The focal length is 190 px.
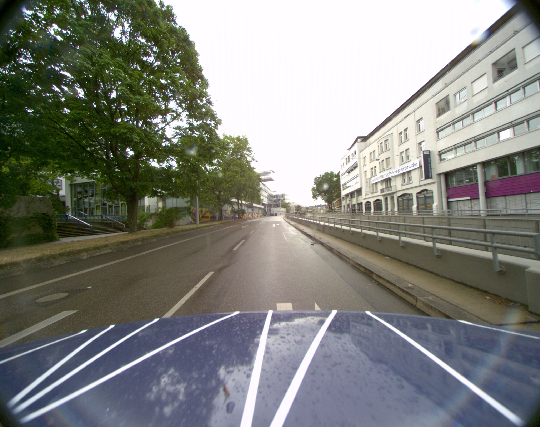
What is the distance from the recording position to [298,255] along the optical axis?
7.26 m

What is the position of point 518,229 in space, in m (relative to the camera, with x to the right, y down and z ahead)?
(11.22, 0.61, 8.62)

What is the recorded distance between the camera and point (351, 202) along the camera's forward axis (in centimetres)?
5634

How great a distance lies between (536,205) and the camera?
16895 mm

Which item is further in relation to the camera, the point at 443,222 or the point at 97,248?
the point at 443,222

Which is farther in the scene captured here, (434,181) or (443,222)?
(434,181)

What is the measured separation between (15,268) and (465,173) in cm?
3650

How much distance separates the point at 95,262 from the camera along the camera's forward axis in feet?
24.6

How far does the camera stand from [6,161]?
722 cm

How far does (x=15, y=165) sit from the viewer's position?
7.67 m

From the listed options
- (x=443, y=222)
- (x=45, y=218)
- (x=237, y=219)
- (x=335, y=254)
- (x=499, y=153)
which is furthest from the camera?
(x=237, y=219)

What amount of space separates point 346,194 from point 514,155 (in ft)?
140

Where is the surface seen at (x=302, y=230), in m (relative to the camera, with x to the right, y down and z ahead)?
(2.44, 1.18, 14.85)

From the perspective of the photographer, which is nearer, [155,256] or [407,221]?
[155,256]

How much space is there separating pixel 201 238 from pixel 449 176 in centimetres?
3168

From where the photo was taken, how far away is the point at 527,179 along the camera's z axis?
17.3 metres

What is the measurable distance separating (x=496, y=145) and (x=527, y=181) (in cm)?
429

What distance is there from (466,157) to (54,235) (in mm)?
40779

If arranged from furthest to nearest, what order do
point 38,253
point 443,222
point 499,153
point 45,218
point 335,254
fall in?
1. point 499,153
2. point 45,218
3. point 443,222
4. point 38,253
5. point 335,254

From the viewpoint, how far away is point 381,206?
129 feet

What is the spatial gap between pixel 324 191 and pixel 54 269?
262 ft

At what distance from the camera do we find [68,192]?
3520 cm

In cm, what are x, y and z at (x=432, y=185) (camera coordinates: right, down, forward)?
(2254, -417, 2650)
